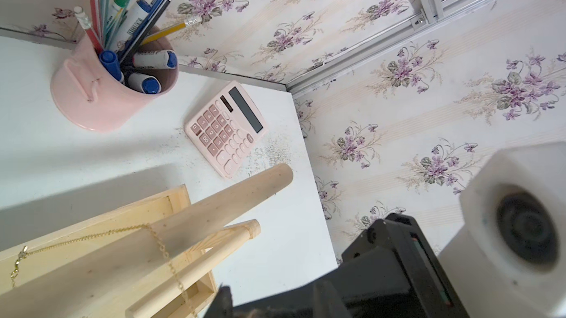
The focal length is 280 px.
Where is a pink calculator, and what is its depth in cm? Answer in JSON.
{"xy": [226, 128], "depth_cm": 50.2}
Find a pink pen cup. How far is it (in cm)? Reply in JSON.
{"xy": [98, 104], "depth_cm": 29.1}
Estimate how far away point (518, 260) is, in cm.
7.6
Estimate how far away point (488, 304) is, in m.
0.104
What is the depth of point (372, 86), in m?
0.721
